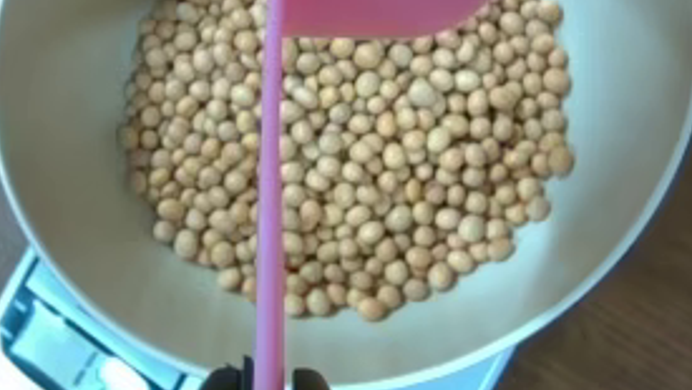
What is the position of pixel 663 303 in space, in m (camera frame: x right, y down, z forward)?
(0.095, 0.032, 0.259)

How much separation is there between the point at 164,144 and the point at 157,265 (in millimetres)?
38

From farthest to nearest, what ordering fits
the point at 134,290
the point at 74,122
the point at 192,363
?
1. the point at 74,122
2. the point at 134,290
3. the point at 192,363

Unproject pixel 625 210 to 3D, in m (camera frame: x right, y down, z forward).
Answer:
(0.057, 0.003, 0.176)

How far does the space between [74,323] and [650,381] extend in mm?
180

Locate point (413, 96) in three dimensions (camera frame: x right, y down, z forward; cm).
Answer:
(1.8, -2.7, 22.5)

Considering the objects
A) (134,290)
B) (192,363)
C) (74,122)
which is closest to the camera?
(192,363)

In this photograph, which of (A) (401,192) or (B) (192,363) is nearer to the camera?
(B) (192,363)

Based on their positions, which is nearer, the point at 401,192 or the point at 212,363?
the point at 212,363

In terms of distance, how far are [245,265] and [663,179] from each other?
11.0 centimetres

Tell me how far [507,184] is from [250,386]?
15.1 centimetres

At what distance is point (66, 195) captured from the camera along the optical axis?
207 mm

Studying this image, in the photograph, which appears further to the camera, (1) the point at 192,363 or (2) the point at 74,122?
(2) the point at 74,122

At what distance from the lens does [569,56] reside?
0.762ft

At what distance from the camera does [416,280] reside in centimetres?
22.4

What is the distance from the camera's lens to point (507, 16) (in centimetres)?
23.5

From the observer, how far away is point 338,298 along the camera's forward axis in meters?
0.226

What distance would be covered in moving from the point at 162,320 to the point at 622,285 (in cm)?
14.5

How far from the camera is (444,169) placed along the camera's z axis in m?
0.226

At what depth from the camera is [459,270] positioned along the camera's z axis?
0.225 m

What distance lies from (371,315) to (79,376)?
10.7cm

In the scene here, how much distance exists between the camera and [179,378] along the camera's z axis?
25.8 centimetres

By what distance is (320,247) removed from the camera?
22.6 centimetres
